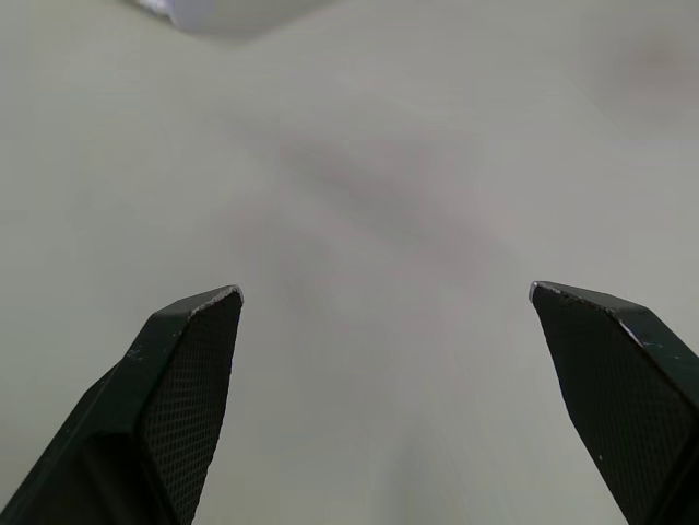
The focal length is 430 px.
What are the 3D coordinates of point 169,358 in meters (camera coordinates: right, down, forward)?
(-0.027, 0.015, 0.064)

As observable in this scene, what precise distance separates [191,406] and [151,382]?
13 mm

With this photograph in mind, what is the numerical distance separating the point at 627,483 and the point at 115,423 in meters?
0.08

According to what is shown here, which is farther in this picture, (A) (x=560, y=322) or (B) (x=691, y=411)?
(A) (x=560, y=322)

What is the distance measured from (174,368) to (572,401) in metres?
0.08

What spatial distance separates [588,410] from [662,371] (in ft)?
0.07

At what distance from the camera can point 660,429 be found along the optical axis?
61 mm

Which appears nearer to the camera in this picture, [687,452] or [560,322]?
[687,452]

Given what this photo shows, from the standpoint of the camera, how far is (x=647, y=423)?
6.4 centimetres

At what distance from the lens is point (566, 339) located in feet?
0.29

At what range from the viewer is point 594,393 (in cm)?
7.7

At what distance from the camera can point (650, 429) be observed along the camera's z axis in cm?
6.3

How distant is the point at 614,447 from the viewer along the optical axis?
0.235 ft

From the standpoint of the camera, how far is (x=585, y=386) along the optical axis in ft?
0.26

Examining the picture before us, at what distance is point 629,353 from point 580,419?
2.2cm

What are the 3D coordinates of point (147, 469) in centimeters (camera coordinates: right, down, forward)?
(-2.8, 2.9, 5.8)

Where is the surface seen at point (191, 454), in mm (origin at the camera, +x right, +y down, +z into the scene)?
(-26, 33, 71)

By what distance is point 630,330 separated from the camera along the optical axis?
6.8cm

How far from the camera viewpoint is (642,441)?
0.213 feet
